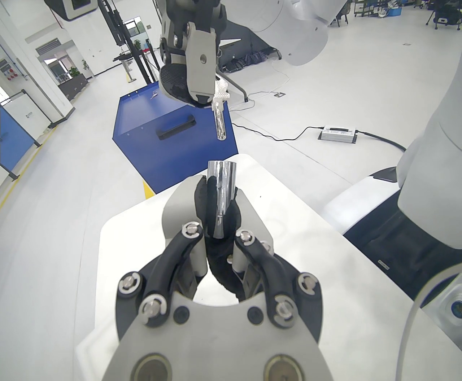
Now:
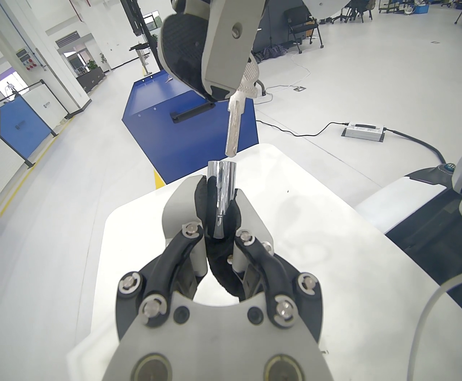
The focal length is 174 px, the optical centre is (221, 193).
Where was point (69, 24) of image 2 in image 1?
[50, 31]
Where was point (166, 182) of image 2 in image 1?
[155, 192]
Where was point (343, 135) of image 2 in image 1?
[319, 138]
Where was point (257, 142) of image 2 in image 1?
[236, 152]
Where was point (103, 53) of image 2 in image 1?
[85, 60]
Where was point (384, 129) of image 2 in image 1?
[356, 131]
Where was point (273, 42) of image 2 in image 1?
[253, 49]
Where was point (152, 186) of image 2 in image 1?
[142, 196]
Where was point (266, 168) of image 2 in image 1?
[243, 177]
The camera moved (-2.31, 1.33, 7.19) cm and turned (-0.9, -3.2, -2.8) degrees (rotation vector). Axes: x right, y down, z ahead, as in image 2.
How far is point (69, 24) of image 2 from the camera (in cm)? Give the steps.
In image 1: (50, 31)
Lens distortion: too large to triangulate
Depth ≈ 446.9 cm
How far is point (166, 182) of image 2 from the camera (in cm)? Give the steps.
In image 1: (155, 192)
Lens distortion: small
Corrected for the turn = (155, 192) rotated by (0.9, 3.2, 2.8) degrees = (166, 186)
Parallax in y = 186 - 182 = 4 px, too small to triangulate
Depth ≈ 66.7 cm
